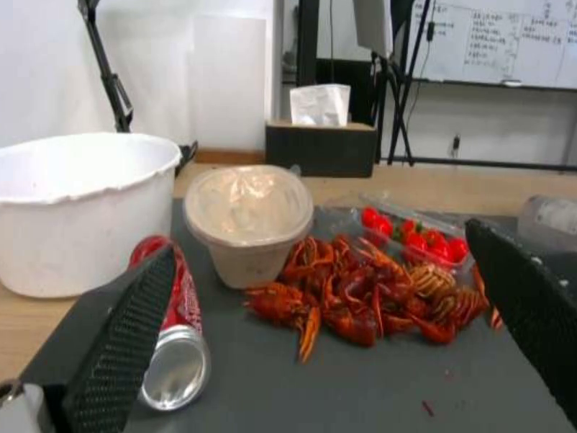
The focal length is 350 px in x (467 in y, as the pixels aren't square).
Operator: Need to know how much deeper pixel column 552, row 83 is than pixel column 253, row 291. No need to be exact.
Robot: 2.11m
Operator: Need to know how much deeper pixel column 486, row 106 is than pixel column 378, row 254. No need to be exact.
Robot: 2.28m
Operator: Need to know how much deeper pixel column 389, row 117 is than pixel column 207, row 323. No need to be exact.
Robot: 2.22m
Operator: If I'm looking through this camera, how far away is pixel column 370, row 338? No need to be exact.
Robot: 0.32m
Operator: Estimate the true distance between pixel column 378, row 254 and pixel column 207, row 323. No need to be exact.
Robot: 0.21m
